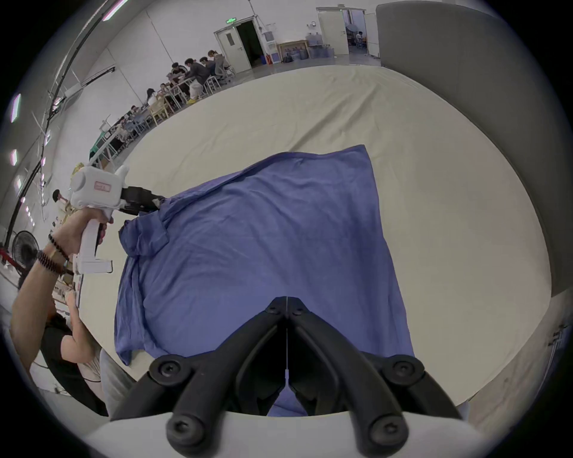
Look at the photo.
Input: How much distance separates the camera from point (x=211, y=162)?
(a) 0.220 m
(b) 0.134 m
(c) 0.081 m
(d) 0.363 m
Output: d
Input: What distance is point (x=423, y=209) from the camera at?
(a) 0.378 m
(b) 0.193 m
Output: b
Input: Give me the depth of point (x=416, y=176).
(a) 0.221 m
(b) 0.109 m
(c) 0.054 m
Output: a
